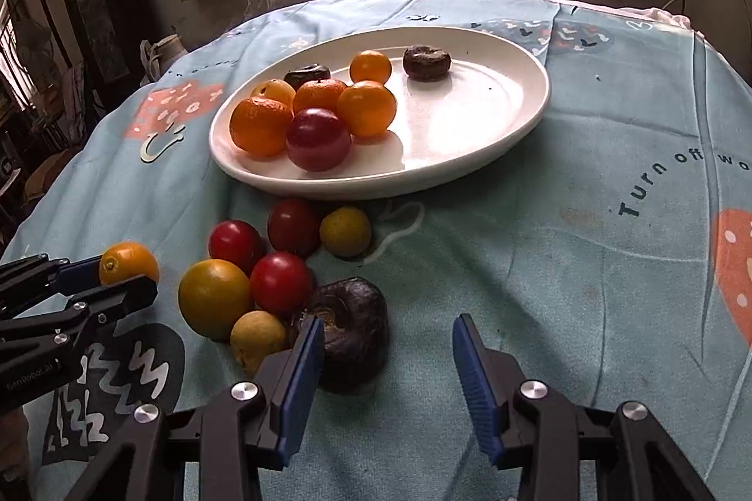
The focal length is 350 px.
[request] What's the z-distance of the white oval ceramic plate near x=471, y=120 from the camera?
[reply] 23.4cm
[request] The small yellow-green fruit near x=345, y=231 or the small pale yellow fruit near x=258, y=338, farther from camera?
[reply] the small yellow-green fruit
[request] the depth at the large yellow-orange round fruit near x=215, y=298?
[reply] 14.2cm
[request] What's the camera depth reading for the dark wrinkled dried fruit near x=348, y=340?
[reply] 13.0cm
[request] Judging by the image, how wide do you think the small yellow-green fruit near x=345, y=231 is?
[reply] 2.6cm
[request] How far off is the dark red plum-like fruit near x=318, y=138 from whoever took this picture?
[reply] 19.4cm
